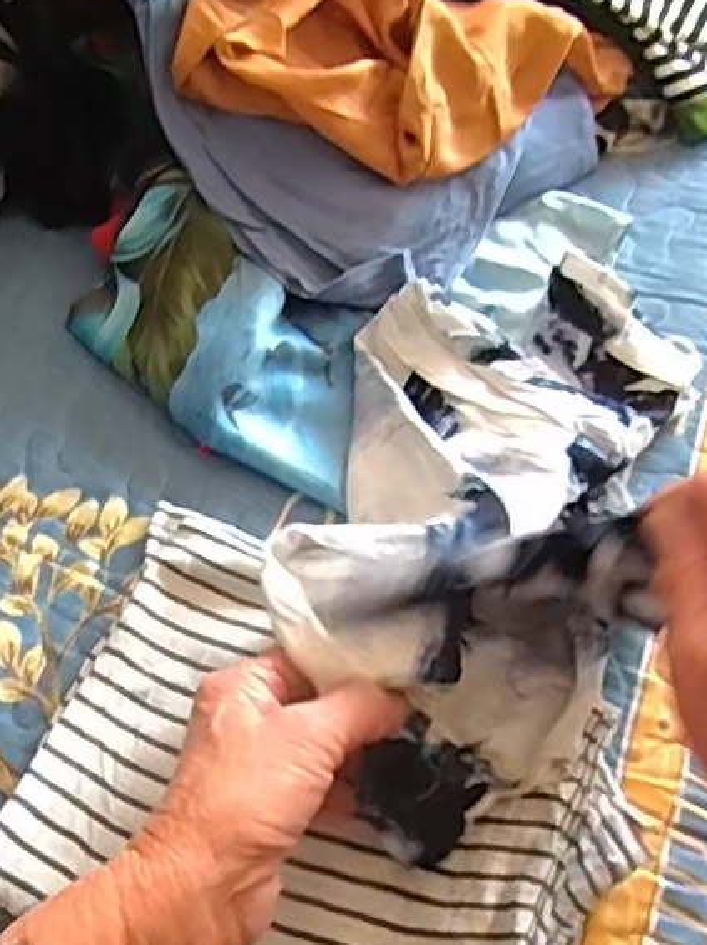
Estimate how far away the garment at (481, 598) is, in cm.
46.3
